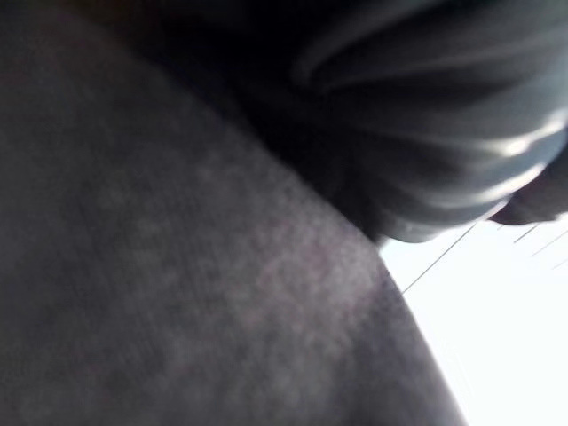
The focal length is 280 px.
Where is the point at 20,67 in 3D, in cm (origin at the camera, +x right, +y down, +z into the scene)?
(-4.8, -2.9, 4.9)

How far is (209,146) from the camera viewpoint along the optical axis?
0.204 feet

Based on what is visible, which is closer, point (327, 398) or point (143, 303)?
point (143, 303)

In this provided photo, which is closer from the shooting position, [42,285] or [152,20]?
[42,285]

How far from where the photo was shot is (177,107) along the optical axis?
0.061 m

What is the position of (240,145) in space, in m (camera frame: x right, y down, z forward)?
(-0.012, -0.020, 0.066)

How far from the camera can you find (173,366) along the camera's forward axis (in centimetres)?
4.3

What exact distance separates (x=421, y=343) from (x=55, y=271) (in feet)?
0.254

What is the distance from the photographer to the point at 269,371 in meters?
0.065

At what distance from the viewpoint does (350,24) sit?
44mm

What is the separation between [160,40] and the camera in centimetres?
6.2

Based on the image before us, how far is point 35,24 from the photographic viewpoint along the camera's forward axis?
5.2 cm

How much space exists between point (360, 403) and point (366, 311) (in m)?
0.026

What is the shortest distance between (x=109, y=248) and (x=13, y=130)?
0.082 feet

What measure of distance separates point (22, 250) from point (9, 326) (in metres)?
0.011

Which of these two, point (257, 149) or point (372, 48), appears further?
point (257, 149)

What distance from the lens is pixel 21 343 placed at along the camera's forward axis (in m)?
0.037

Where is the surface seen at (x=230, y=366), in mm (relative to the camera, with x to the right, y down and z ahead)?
(-13, 30, 62)

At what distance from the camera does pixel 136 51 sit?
60mm

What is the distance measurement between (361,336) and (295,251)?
2.3cm
